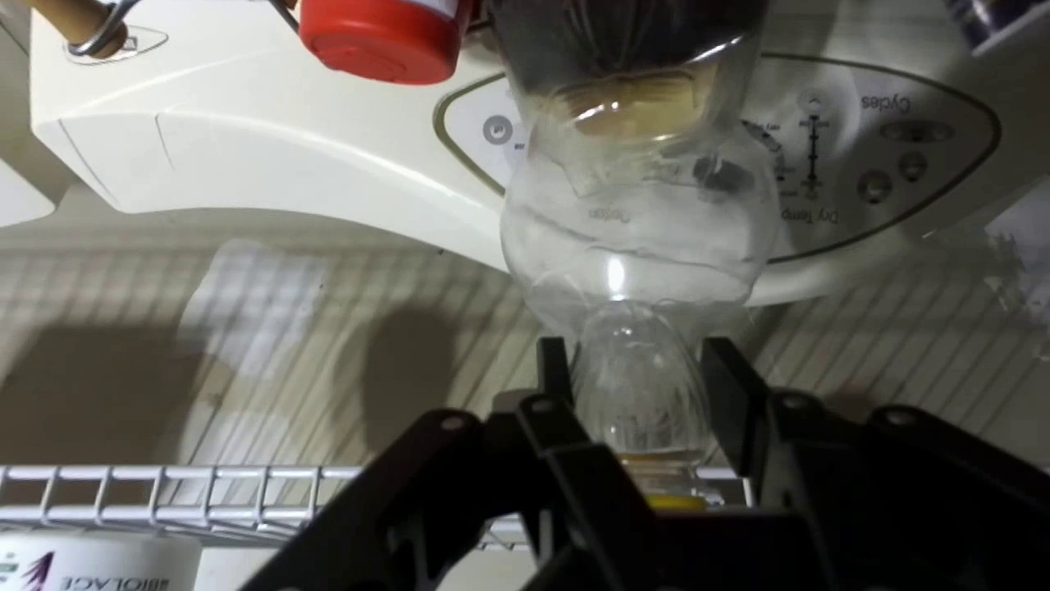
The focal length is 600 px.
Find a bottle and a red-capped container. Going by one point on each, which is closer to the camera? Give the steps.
Bottle: at (640, 224), depth ≈ 18.0 cm
Red-capped container: at (384, 39), depth ≈ 23.1 cm
Compare the depths: 18.0 < 23.1
Closer to the camera: bottle
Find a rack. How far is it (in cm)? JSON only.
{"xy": [231, 506], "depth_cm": 28.3}
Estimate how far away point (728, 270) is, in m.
0.18
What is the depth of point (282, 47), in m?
0.38
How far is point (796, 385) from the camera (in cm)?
66.5
